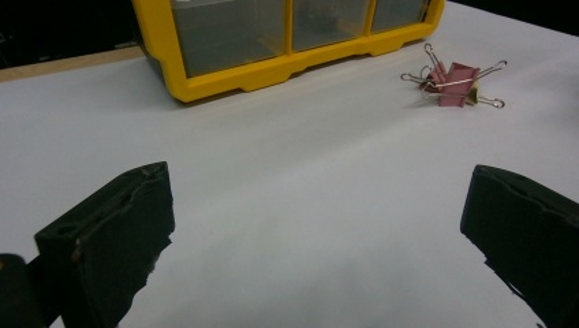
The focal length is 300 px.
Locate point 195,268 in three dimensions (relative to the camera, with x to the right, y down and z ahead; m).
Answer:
(-0.055, 0.061, 0.175)

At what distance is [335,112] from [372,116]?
3.7 cm

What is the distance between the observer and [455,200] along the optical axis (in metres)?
0.220

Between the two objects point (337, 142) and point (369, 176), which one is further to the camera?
point (337, 142)

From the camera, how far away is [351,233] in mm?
197

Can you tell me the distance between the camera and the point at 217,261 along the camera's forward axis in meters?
0.179

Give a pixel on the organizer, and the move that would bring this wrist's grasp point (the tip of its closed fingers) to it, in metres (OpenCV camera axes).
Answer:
[287, 41], offset (-0.012, -0.142, 0.211)

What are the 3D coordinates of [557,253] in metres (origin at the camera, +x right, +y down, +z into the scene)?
(0.058, 0.019, 0.064)

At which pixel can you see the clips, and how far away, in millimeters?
(455,82), 299 millimeters

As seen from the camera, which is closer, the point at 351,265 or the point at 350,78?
the point at 351,265

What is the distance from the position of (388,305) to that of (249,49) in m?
0.264

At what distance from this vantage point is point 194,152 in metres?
0.249

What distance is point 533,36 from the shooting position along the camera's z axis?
481 millimetres

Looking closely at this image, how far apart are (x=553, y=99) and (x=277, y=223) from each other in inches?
13.99

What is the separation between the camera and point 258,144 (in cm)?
26.0

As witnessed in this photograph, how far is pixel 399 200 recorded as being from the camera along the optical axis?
0.218 metres

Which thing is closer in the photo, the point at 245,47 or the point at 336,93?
the point at 245,47

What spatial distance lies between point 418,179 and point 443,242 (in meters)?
0.057

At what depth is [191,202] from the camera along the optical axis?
210 mm
